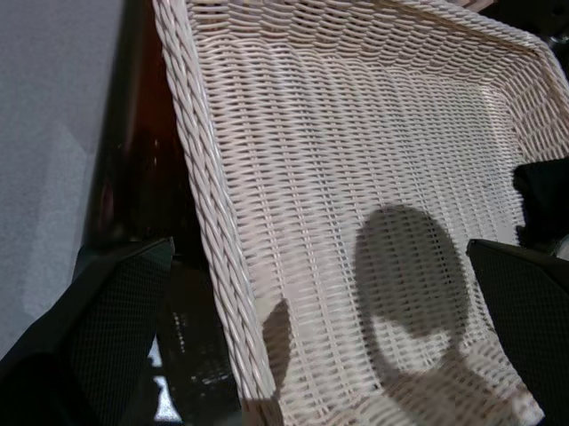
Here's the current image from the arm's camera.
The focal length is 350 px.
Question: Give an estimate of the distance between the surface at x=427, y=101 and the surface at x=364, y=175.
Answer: 14.6 cm

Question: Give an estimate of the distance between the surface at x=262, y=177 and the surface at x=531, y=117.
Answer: 38.1 cm

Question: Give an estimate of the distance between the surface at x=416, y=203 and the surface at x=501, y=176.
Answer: 16.2 cm

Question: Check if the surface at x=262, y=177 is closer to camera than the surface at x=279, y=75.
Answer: yes

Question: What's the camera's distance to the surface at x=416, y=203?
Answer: 31.9 cm

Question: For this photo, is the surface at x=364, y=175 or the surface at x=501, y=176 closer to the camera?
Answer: the surface at x=364, y=175

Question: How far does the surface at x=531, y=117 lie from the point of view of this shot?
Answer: 42.5 cm

